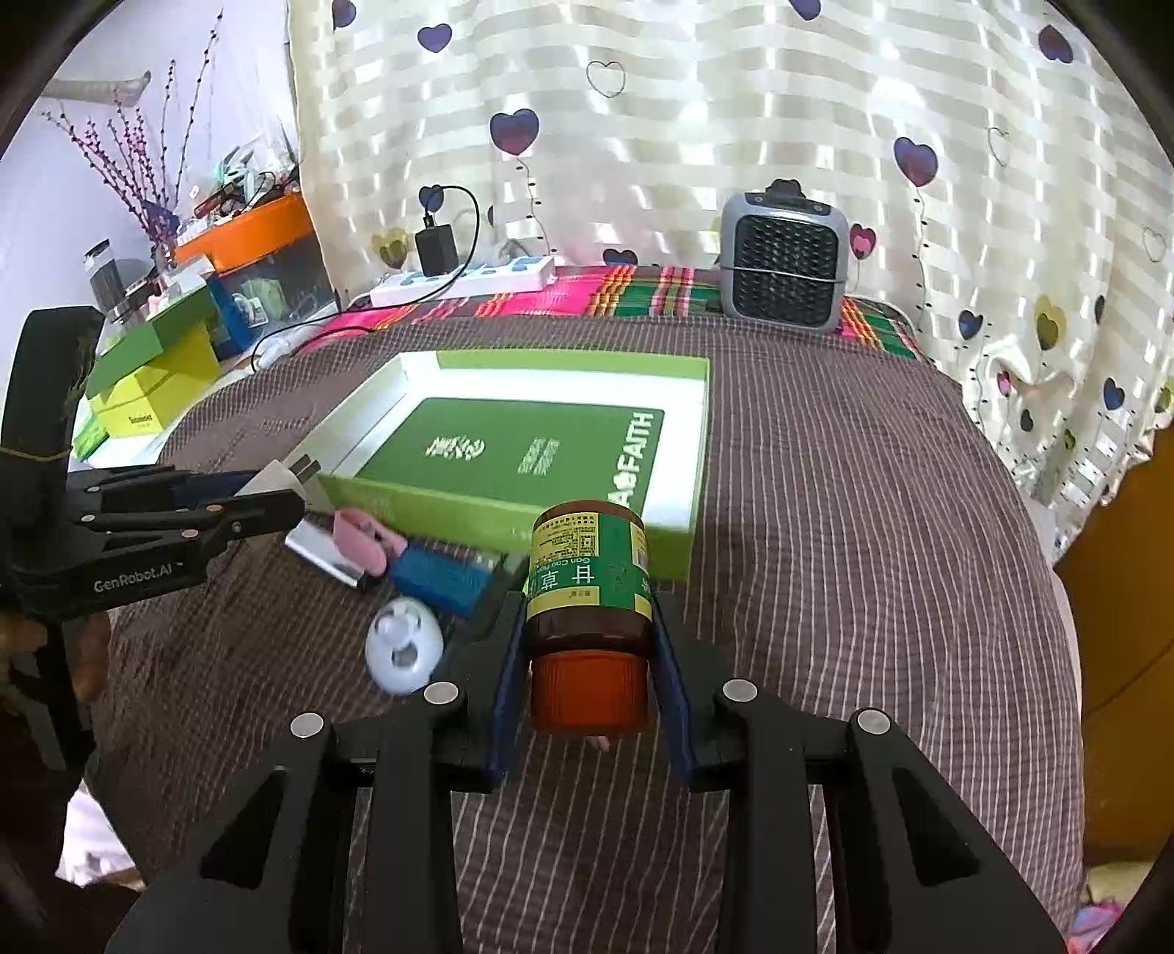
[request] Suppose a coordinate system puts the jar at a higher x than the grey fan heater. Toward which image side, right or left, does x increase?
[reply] left
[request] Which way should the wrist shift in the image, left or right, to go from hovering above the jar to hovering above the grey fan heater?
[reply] right
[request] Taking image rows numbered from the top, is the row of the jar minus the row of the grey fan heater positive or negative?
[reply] positive
